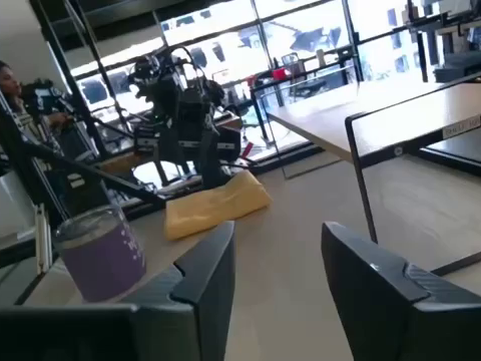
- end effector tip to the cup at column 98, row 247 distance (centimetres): 41
